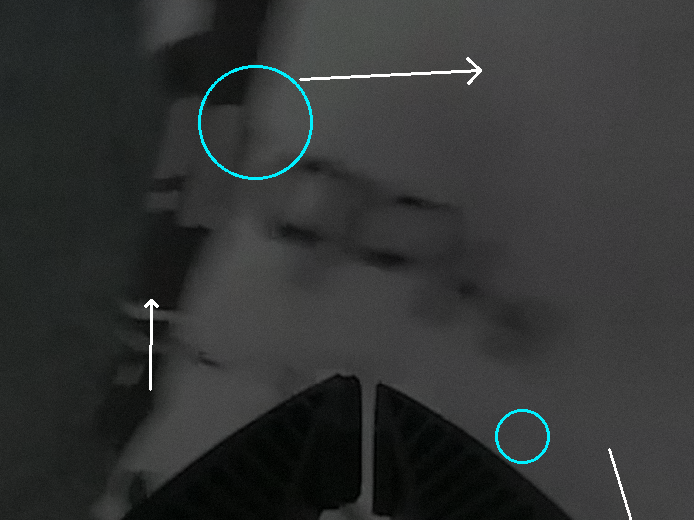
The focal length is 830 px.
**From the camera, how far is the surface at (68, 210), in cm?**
20.3 centimetres

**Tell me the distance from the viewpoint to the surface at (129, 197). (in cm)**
20.1 centimetres

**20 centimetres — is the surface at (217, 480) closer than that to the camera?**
yes

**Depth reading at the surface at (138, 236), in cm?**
20.5 centimetres

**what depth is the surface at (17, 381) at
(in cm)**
21.9 centimetres

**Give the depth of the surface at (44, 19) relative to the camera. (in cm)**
18.7 centimetres

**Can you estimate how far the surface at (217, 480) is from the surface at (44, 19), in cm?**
12.4 centimetres

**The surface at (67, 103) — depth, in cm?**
19.4 centimetres

